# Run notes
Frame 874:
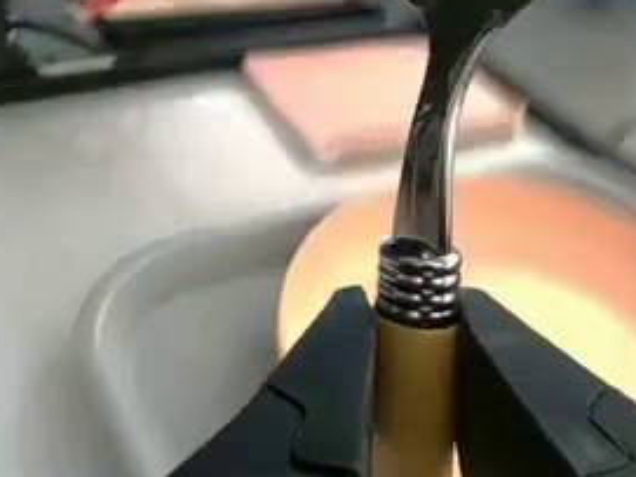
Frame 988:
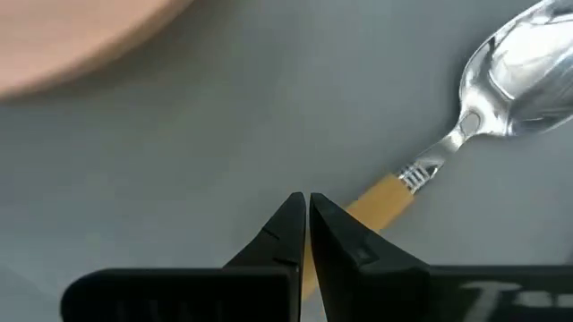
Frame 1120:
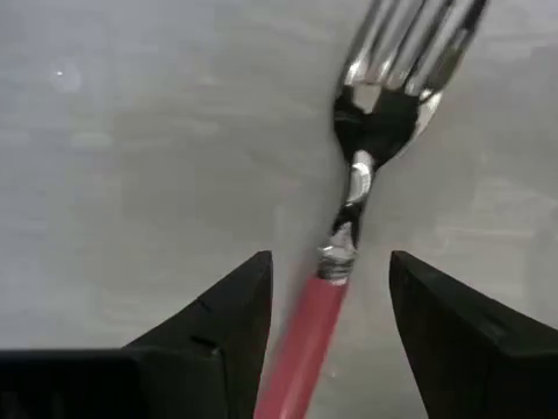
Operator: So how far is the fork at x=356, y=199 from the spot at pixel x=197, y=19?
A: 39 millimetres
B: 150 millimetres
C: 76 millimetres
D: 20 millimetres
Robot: C
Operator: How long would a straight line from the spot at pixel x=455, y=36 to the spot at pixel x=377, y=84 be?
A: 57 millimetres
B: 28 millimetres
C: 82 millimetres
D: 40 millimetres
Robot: B
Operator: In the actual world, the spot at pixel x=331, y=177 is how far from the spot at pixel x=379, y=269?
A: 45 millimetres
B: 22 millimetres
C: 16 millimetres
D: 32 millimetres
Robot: A
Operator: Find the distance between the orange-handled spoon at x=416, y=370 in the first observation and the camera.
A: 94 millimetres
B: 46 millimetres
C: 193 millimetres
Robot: A
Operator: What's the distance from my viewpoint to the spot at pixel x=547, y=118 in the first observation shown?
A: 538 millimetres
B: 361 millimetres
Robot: A
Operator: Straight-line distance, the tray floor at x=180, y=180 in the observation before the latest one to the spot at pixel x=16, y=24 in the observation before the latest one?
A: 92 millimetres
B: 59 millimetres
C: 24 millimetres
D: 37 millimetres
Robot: A
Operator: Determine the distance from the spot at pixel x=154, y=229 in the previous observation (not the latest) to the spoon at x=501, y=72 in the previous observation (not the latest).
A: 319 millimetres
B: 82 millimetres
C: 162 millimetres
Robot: C
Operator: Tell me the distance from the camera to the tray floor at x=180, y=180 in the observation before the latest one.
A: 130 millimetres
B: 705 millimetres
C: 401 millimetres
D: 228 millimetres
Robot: A
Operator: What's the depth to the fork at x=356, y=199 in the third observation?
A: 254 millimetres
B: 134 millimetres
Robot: B
